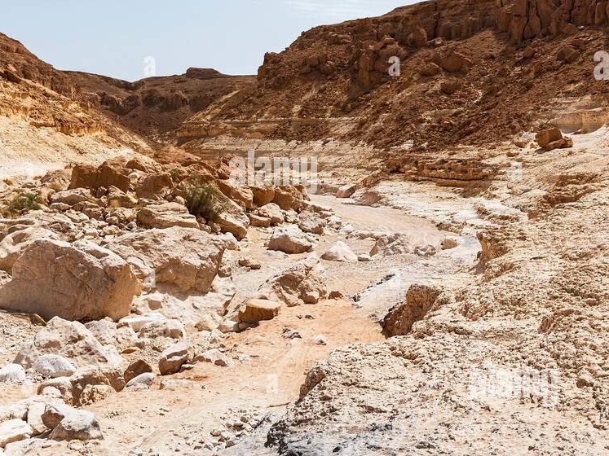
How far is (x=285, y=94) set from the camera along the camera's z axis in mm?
48293

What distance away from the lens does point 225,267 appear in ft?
35.2

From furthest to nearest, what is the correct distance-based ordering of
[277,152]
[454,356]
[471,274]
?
1. [277,152]
2. [471,274]
3. [454,356]

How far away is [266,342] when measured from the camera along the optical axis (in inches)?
278

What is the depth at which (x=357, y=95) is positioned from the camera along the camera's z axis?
43.9 m

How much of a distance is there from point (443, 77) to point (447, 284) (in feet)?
113

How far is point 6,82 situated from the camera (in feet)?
84.6

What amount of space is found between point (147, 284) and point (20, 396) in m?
3.69

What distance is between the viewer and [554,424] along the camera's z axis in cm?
308

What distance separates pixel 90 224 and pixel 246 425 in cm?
809

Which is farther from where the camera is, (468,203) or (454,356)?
(468,203)

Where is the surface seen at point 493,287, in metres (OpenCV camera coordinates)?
(1.60, 0.51, 5.27)

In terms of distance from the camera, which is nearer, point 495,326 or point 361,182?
point 495,326

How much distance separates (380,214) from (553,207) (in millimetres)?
12517

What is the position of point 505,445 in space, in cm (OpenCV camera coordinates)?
(94, 102, 293)

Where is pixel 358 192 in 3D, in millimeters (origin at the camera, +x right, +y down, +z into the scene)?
(2411, -1620, 27567)

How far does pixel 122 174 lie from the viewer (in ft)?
45.5

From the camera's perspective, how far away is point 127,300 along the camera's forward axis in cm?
724

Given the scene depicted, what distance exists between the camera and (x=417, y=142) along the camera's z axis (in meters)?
33.0

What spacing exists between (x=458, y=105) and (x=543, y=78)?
4.75m

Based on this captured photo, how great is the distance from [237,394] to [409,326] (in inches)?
78.2

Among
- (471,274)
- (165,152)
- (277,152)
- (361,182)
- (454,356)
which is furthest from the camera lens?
(277,152)

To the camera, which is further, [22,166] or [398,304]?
[22,166]
